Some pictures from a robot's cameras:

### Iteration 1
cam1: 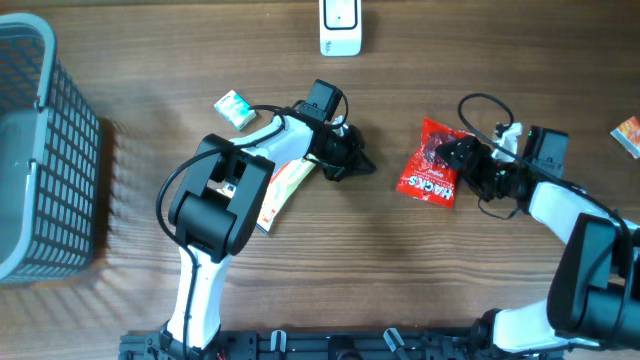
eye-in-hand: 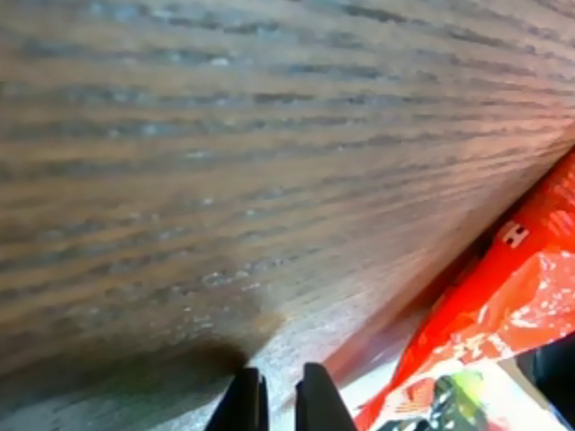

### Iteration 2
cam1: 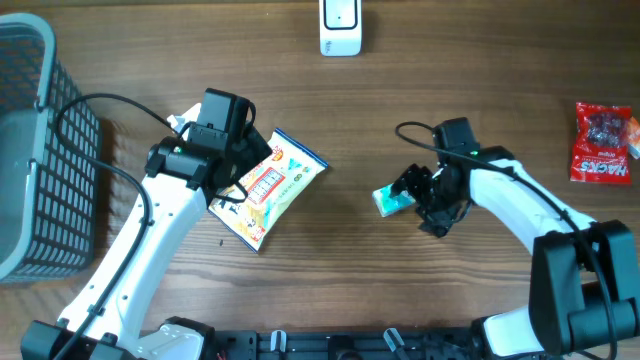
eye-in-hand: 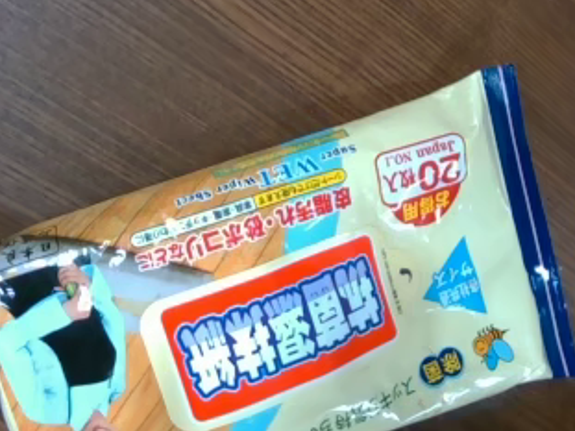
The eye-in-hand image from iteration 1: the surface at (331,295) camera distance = 101 millimetres
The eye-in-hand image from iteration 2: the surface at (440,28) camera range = 250 millimetres
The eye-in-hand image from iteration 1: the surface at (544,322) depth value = 162 millimetres
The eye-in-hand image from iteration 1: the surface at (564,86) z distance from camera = 104 millimetres
